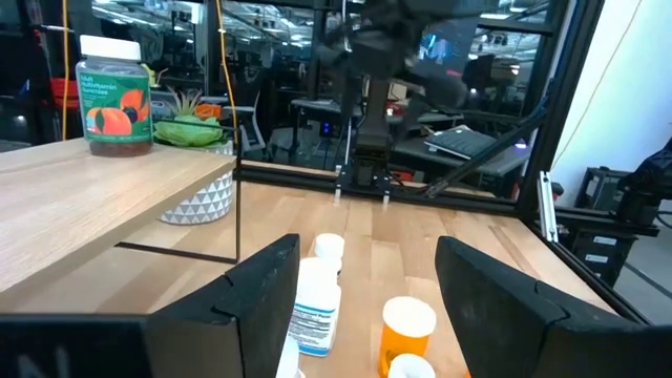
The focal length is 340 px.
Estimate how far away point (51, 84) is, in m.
2.672
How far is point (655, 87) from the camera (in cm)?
322.3
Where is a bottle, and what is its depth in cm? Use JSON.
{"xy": [112, 80], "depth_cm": 32.8}
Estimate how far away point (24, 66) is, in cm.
261.8
